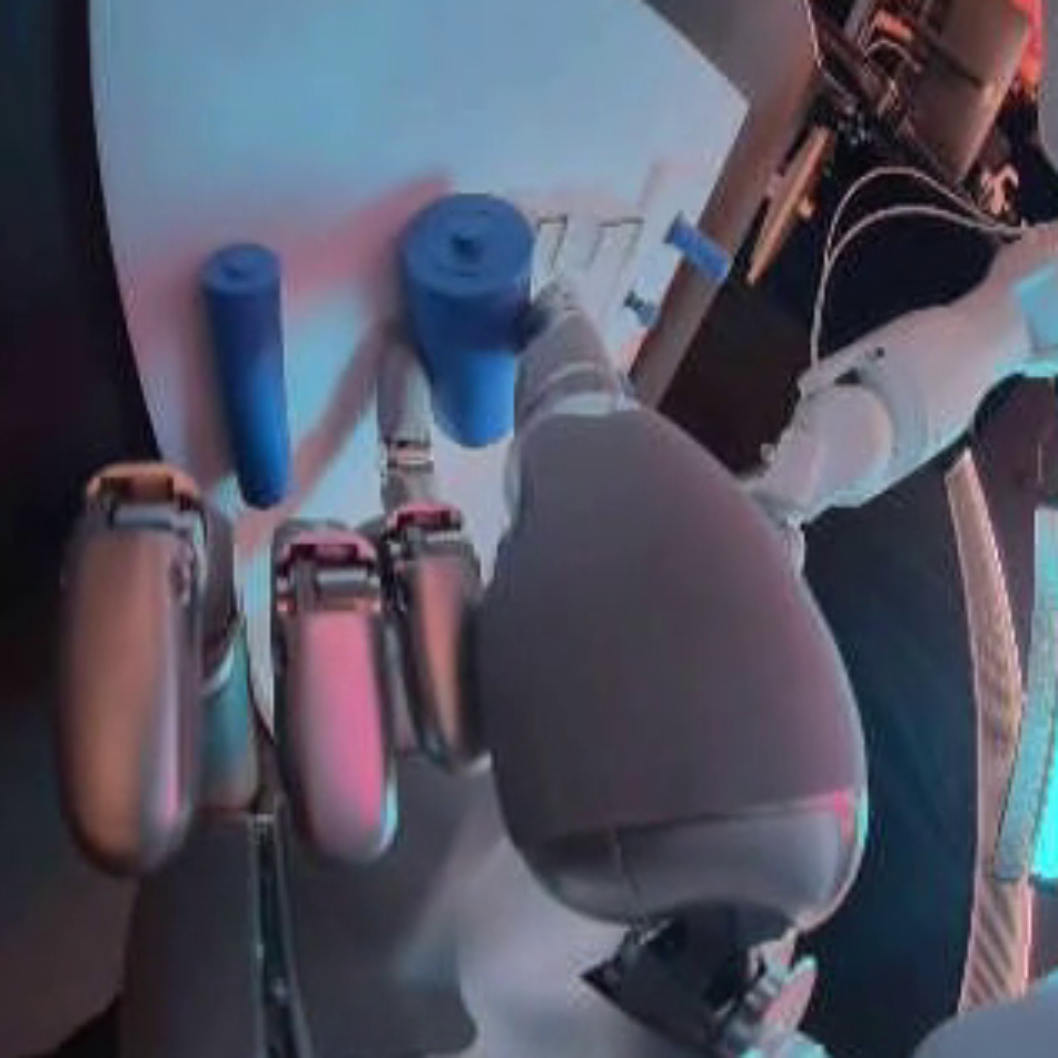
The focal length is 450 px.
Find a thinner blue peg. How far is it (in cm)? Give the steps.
Location: (245, 362)
Edge pixels: (236, 245), (253, 504)
Apparent span = √((253 − 236)² + (504 − 245)²) = 260 px
Actual span ≈ 4.8 cm
Distance = focal length × actual span / apparent span = 450 × 4.8 / 260 = 8.3 cm
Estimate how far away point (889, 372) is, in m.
0.32
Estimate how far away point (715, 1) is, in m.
0.16
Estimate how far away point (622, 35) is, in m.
0.13
